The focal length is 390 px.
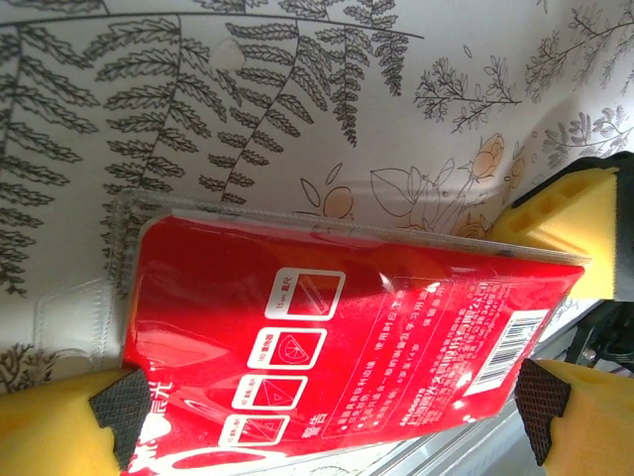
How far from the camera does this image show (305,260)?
0.294ft

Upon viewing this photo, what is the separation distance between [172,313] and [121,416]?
27mm

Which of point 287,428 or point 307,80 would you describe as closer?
point 307,80

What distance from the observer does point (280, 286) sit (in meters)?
0.090

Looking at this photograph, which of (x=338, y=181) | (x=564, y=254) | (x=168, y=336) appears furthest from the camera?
(x=564, y=254)

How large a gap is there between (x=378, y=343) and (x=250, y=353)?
3.8 centimetres

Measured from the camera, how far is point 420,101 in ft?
0.371

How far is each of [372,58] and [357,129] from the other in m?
0.018

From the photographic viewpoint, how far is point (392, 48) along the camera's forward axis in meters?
0.099

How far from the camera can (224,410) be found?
0.335ft

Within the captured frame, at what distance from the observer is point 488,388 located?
0.515ft

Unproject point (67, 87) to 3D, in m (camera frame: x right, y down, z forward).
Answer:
(-0.042, -0.025, 0.063)

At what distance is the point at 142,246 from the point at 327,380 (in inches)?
2.56

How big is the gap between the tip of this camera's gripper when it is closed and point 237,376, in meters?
0.023

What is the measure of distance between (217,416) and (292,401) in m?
0.021

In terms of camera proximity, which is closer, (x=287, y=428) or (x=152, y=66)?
(x=152, y=66)

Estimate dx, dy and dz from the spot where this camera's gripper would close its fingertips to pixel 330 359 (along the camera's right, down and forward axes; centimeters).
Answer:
(0.1, -0.1, 1.4)

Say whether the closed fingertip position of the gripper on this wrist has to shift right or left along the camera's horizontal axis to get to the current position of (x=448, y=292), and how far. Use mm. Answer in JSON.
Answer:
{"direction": "right", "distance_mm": 36}

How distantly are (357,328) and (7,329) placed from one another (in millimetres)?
77

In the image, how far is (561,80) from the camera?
0.156 meters

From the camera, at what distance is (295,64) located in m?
0.086

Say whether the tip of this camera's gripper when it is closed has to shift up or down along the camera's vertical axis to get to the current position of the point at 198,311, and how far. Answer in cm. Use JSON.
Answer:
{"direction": "up", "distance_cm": 1.8}

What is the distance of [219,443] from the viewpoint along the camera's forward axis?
10.8cm

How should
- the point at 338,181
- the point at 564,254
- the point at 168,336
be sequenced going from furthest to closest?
the point at 564,254
the point at 338,181
the point at 168,336

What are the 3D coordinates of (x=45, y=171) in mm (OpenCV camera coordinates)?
(-47, -12, 66)

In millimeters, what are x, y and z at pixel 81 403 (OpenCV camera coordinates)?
(-46, 32, 74)
